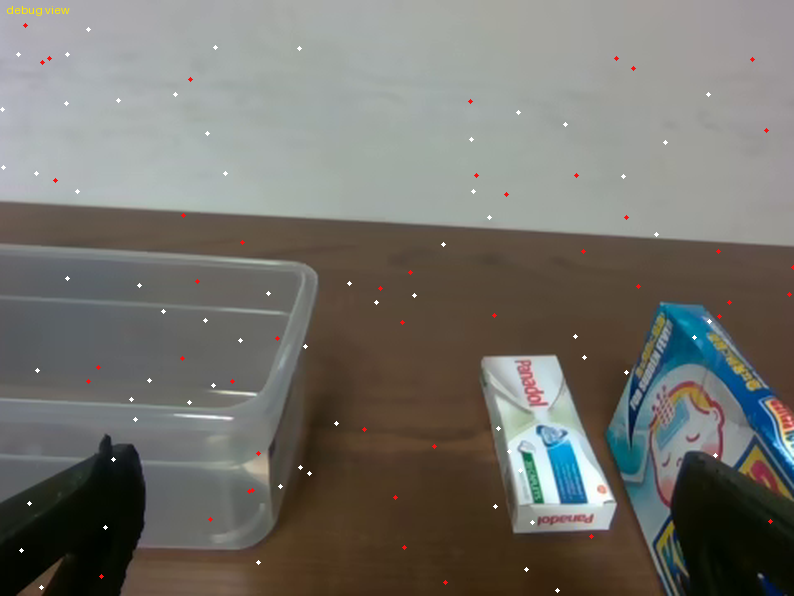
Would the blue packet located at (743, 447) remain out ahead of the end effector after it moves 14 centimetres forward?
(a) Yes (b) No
b
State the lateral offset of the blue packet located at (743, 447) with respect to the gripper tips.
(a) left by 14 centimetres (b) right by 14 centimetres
b
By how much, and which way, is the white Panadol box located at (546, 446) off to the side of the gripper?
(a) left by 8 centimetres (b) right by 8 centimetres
b
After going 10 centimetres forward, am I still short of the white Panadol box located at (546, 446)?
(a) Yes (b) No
a
